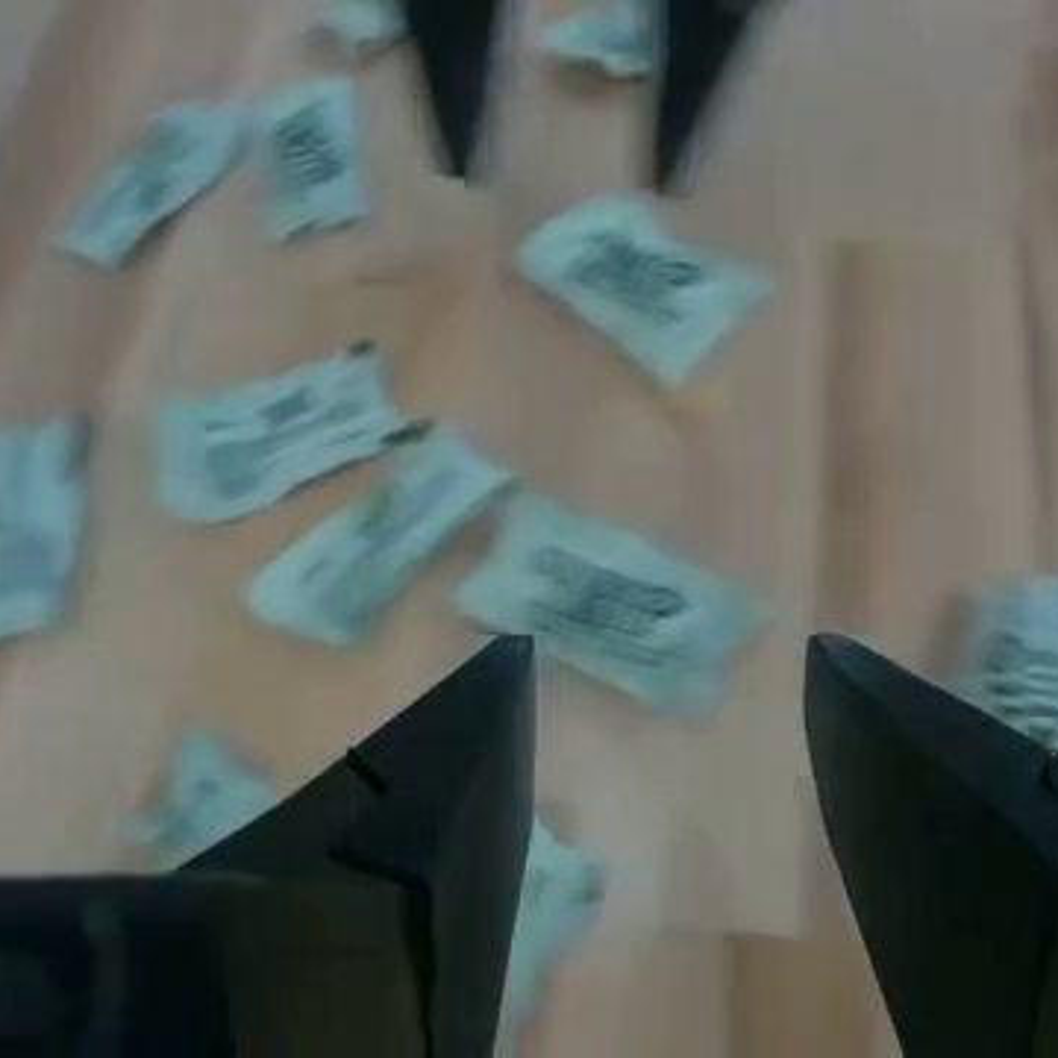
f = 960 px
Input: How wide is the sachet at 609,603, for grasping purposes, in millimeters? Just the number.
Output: 30
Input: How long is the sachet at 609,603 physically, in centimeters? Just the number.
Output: 5.5
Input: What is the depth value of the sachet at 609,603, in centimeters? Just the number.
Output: 19.4
